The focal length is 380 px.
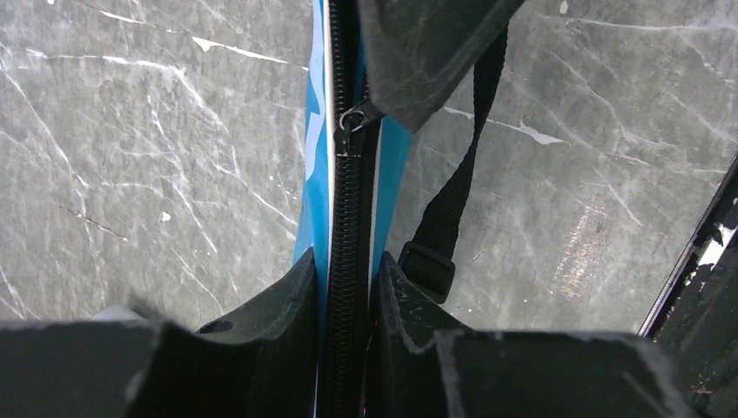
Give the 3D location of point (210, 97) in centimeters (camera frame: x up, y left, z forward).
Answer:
(10.6, 14.8, 34.9)

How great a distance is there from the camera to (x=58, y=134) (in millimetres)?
416

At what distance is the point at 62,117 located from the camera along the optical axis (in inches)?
16.12

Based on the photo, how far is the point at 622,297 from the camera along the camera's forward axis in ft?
0.91

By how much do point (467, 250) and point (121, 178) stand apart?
0.36 m

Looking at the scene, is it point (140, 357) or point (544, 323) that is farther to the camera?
point (544, 323)

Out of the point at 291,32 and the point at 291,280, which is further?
the point at 291,32

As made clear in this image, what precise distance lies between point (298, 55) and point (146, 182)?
0.703 ft

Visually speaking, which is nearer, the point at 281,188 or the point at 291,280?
the point at 291,280

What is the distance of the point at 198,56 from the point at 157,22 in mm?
56

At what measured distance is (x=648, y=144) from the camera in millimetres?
254

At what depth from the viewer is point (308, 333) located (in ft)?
0.34

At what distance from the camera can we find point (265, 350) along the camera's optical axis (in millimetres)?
61

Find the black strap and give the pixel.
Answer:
(447,200)

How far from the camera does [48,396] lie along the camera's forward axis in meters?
0.03

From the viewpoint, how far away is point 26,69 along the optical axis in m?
0.41

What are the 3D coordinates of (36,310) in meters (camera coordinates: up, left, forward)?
(-0.130, 0.434, 0.486)

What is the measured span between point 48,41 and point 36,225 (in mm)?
217
